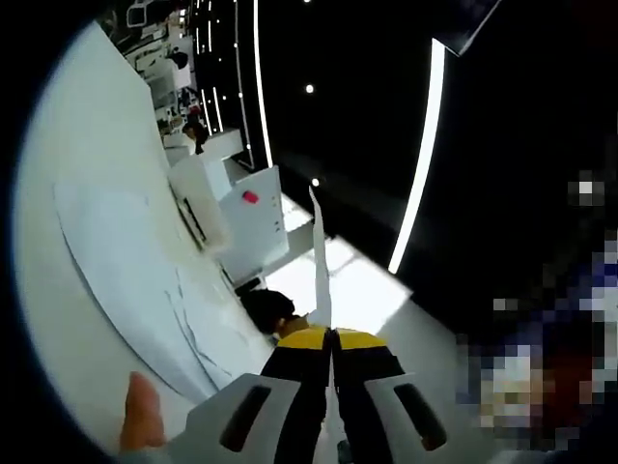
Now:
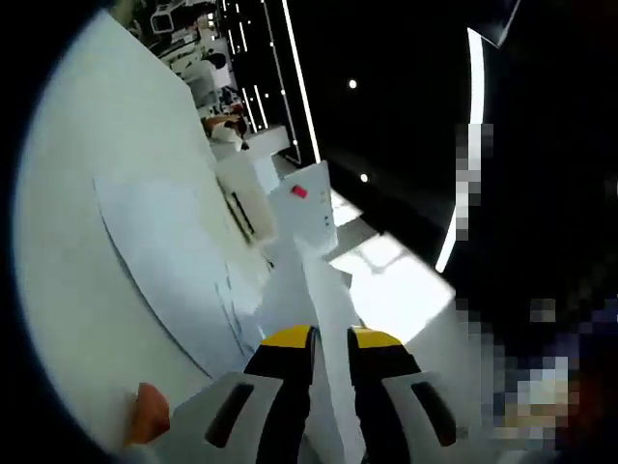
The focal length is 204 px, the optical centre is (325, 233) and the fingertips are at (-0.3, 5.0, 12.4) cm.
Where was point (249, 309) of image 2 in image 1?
[202, 318]
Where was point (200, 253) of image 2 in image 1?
[152, 261]
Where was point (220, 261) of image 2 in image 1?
[172, 269]
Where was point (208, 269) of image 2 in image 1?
[160, 278]
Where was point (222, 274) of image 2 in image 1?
[174, 282]
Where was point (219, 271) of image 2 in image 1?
[171, 279]
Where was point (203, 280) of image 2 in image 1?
[156, 289]
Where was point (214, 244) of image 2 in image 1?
[166, 251]
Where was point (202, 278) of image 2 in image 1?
[155, 288]
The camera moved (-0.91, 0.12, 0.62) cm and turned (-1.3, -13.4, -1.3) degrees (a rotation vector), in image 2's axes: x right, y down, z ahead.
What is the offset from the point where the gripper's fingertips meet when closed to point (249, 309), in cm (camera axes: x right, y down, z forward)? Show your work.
Same point in image 1: (202, 318)
Lens distortion: too large to triangulate
Estimated depth ≈ 29.8 cm
Right of the camera ≈ -12.3 cm
Down from the camera ≈ 12.4 cm
Offset = (right, down, depth) - fingertips = (-12.3, 12.4, 29.8) - (-0.3, 5.0, 12.4) = (-12.0, 7.4, 17.4) cm
Would the fingertips close on that exact spot? no
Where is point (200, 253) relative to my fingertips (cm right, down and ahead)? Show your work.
Same point in image 1: (152, 261)
Lens distortion: too large to triangulate
Estimated depth ≈ 20.9 cm
Right of the camera ≈ -14.9 cm
Down from the camera ≈ 2.4 cm
Offset = (right, down, depth) - fingertips = (-14.9, 2.4, 20.9) - (-0.3, 5.0, 12.4) = (-14.6, -2.6, 8.5) cm
Would the fingertips close on that exact spot? no
